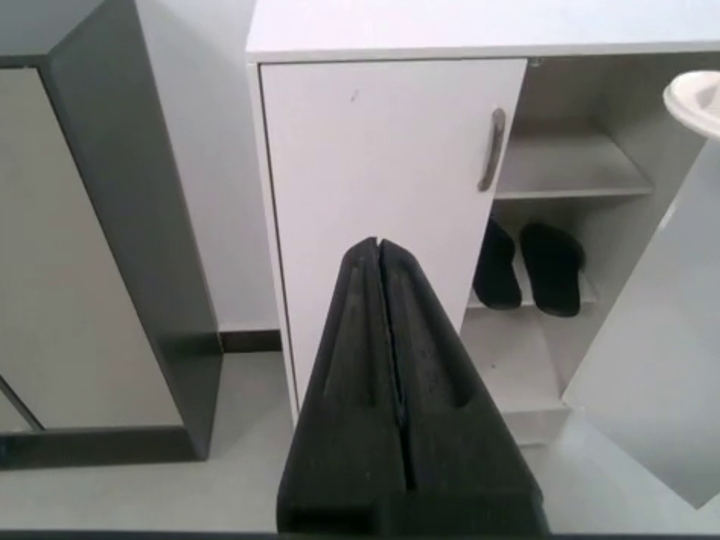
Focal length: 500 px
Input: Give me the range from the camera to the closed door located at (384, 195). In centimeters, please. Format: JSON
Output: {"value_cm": 52.1}
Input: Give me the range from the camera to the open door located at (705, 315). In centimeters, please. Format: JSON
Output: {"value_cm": 59.4}
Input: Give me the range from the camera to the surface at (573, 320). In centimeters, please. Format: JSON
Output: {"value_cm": 81.4}
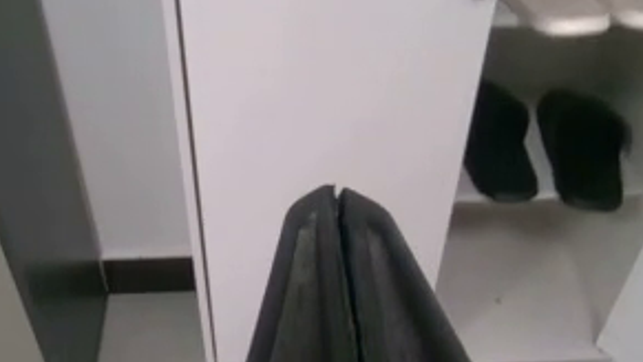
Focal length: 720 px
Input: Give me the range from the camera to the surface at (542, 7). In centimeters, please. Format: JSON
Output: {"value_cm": 63.1}
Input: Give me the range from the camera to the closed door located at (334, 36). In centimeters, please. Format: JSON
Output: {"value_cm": 55.3}
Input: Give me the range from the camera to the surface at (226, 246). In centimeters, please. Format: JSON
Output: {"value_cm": 67.5}
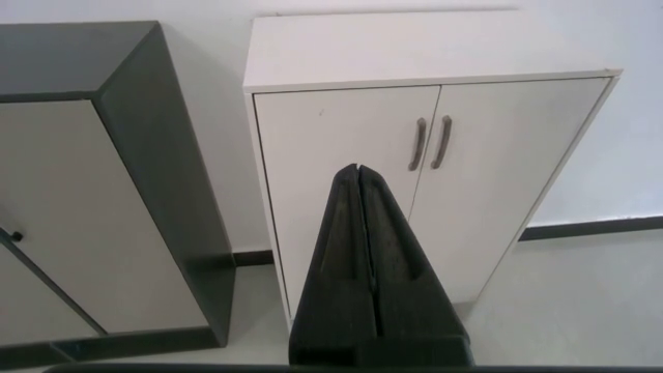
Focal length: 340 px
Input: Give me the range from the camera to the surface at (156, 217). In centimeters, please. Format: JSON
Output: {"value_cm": 53.4}
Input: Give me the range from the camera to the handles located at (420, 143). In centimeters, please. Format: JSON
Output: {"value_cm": 47.9}
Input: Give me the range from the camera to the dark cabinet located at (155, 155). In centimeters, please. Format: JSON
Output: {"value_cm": 53.6}
